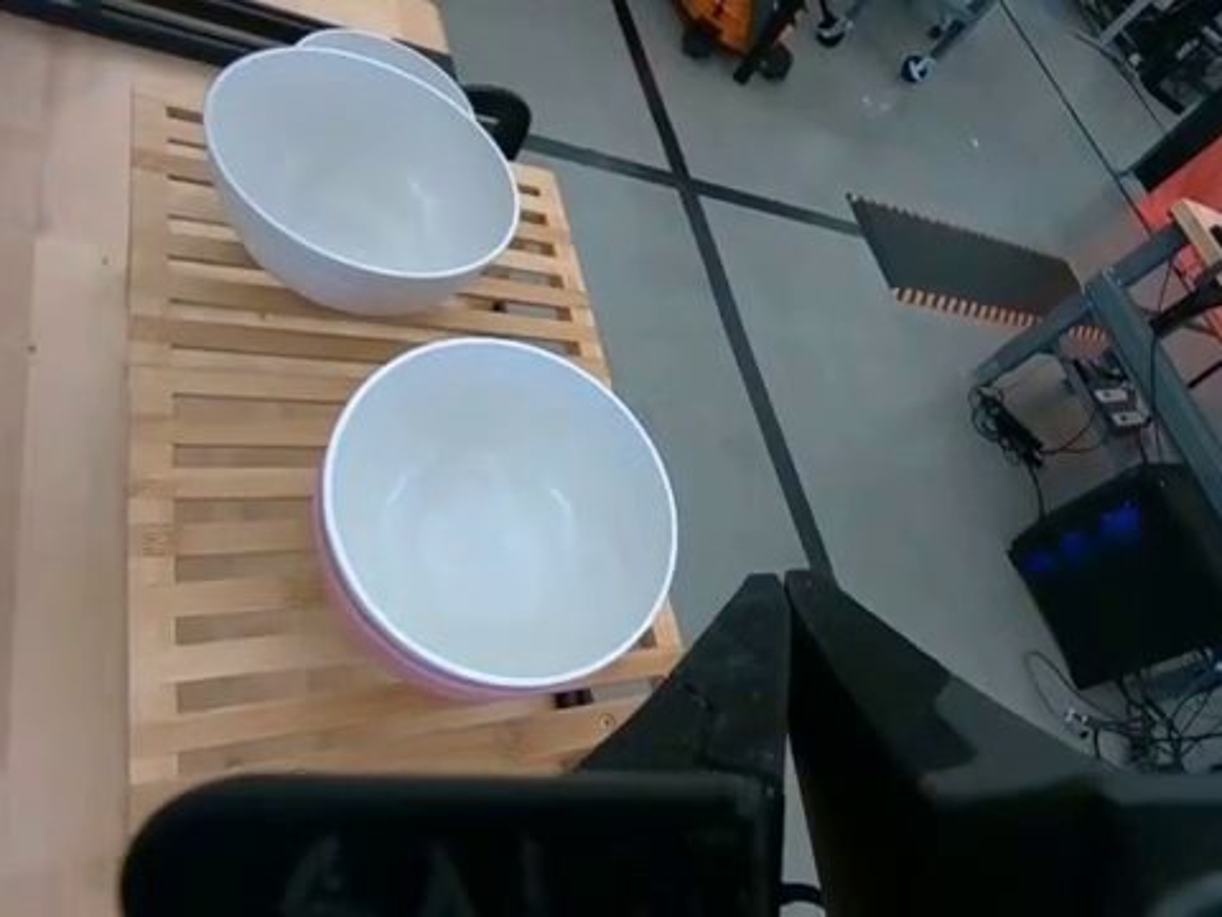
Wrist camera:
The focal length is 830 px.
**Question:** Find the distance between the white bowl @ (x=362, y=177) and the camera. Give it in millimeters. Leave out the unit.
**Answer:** 451

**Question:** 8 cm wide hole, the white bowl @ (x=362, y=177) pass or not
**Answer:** nope

